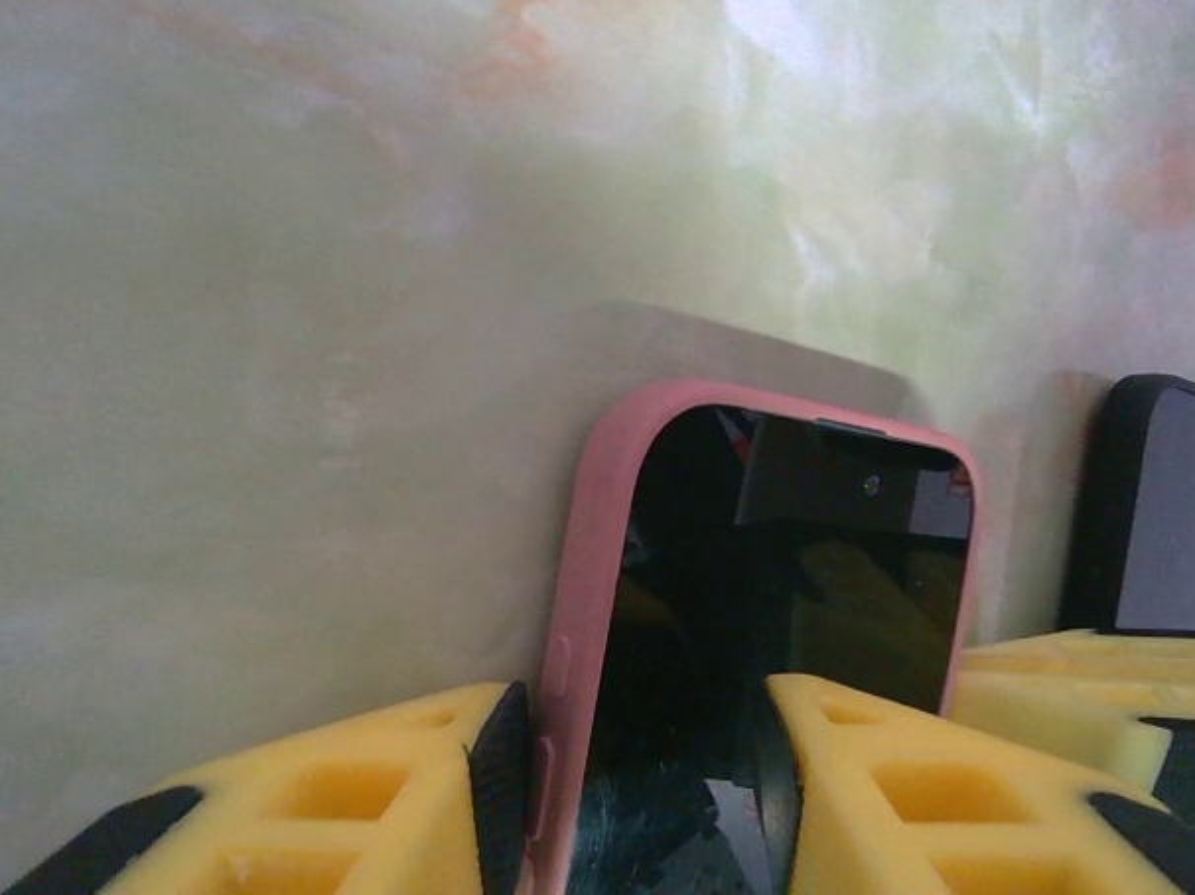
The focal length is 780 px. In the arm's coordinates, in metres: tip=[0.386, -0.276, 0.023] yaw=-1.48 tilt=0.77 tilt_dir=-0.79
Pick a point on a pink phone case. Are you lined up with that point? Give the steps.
Pink phone case: at (594, 541)
Spot straight below the gripper: (639, 663)
Offset right in the picture ~ -0.007 m
Offset up in the picture ~ 0.016 m
Picture right, in the arm's axes = (cos(yaw), sin(yaw)) = (cos(-1.48), sin(-1.48)) = (0.091, -0.996)
Picture up, in the arm's axes = (-sin(yaw), cos(yaw)) = (0.996, 0.091)
Move = offset right * picture right + offset up * picture up = -0.007 * (0.091, -0.996) + 0.016 * (0.996, 0.091) = (0.015, 0.008) m
Target = tip + move = (0.386, -0.276) + (0.015, 0.008) = (0.401, -0.268) m
Distance to move = sqrt(0.015**2 + 0.008**2) = 0.017 m
Lined up (within 0.02 m)? 0.017 < 0.02, so yes
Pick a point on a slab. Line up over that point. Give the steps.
Slab: at (1166, 511)
Spot straight below the gripper: (639, 663)
Offset right in the picture ~ 0.140 m
Offset up in the picture ~ 0.006 m
Picture right, in the arm's axes = (cos(yaw), sin(yaw)) = (cos(-1.48), sin(-1.48)) = (0.091, -0.996)
Picture up, in the arm's axes = (-sin(yaw), cos(yaw)) = (0.996, 0.091)
Move = offset right * picture right + offset up * picture up = 0.140 * (0.091, -0.996) + 0.006 * (0.996, 0.091) = (0.019, -0.139) m
Target = tip + move = (0.386, -0.276) + (0.019, -0.139) = (0.405, -0.415) m
Distance to move = sqrt(0.019**2 + (-0.139)**2) = 0.140 m
Lined up before the move (within 0.02 m)? 0.140 >= 0.02, so no
